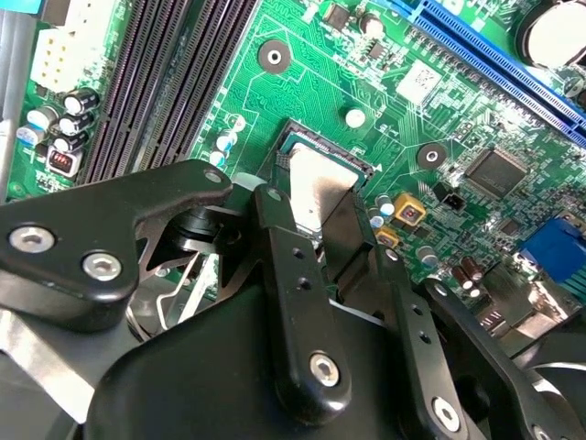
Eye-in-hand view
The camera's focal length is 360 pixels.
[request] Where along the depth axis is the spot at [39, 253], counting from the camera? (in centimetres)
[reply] Maybe 6.0 centimetres.
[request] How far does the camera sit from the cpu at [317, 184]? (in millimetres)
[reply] Depth: 152 millimetres.
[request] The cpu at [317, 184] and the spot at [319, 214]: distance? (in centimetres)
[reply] 1.4 centimetres
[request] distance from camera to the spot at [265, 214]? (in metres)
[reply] The depth is 0.101 metres.
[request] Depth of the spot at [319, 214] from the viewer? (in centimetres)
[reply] I'd estimate 15.8 centimetres.
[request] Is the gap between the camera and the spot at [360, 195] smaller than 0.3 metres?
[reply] yes
